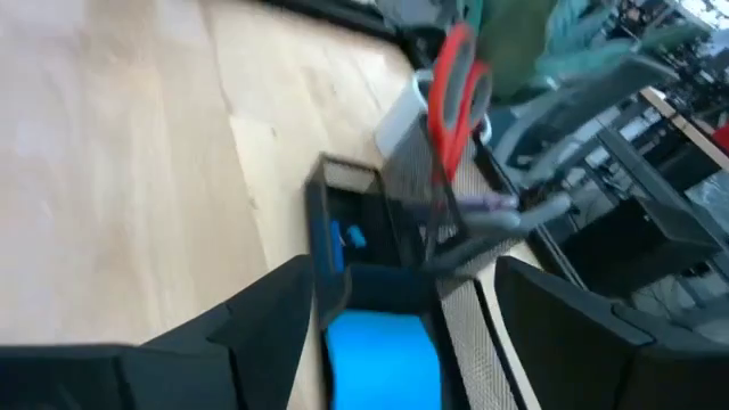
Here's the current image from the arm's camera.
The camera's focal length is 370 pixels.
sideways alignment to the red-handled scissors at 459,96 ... 2.0 in right
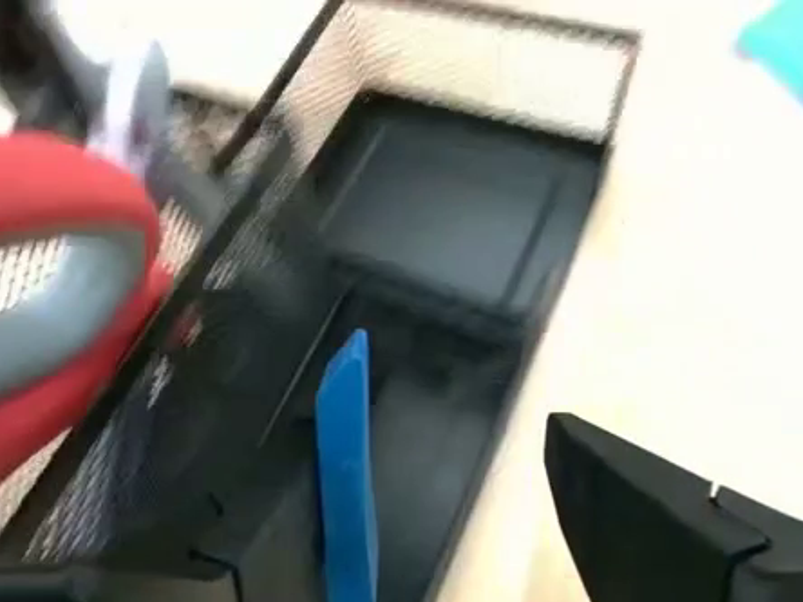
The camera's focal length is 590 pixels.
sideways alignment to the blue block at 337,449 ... 0.6 in left
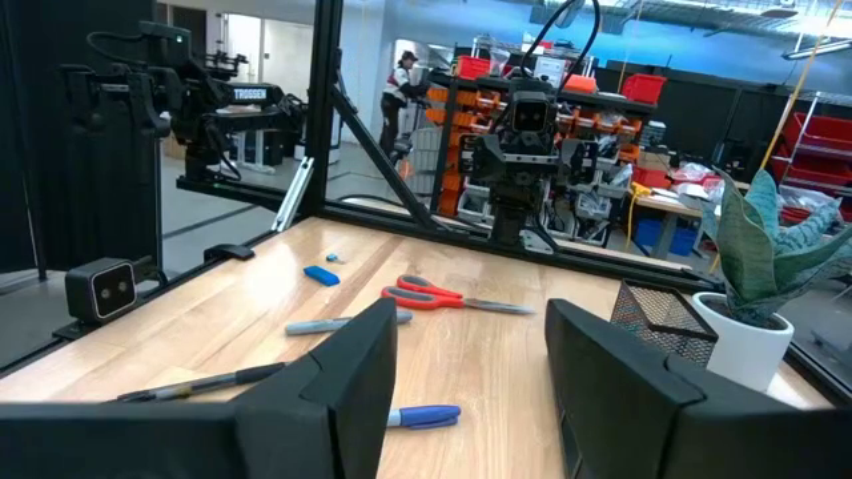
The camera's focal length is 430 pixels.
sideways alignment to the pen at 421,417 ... 0.6 in left
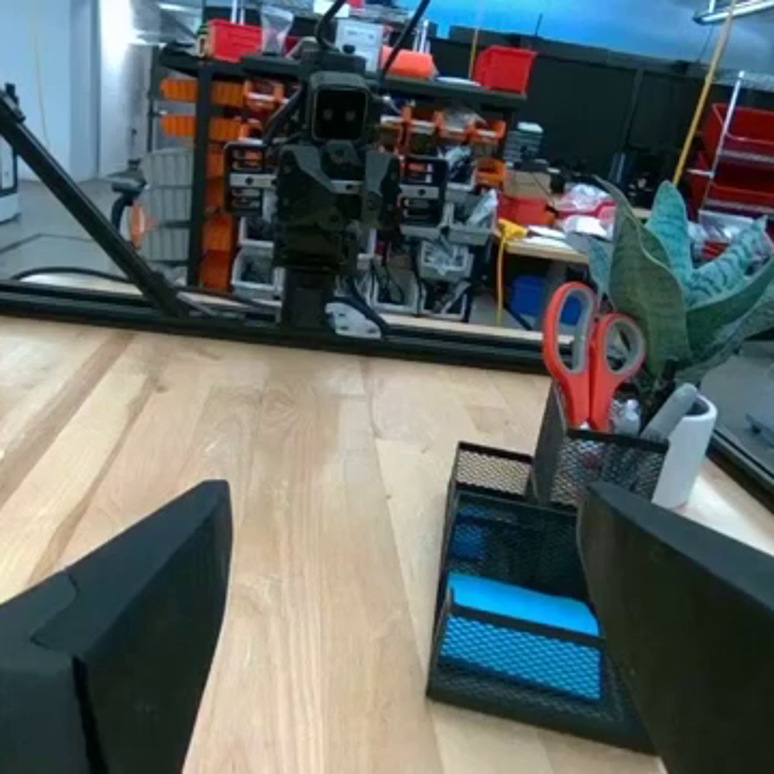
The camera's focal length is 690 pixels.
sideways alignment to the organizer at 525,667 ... 3.1 in right
